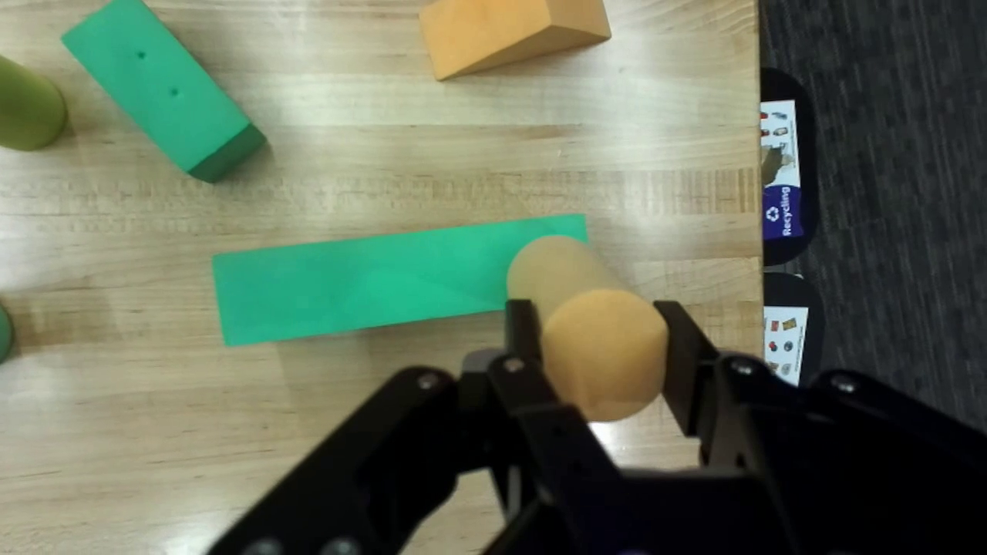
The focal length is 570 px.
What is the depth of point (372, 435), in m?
0.10
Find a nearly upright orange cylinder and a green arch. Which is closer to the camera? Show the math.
Nearly upright orange cylinder: pixel (604, 358), depth ≈ 14.9 cm
Green arch: pixel (370, 281), depth ≈ 22.6 cm
Compare the depths: 14.9 < 22.6
Closer: nearly upright orange cylinder
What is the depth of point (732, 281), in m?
0.34
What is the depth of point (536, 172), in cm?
31.5
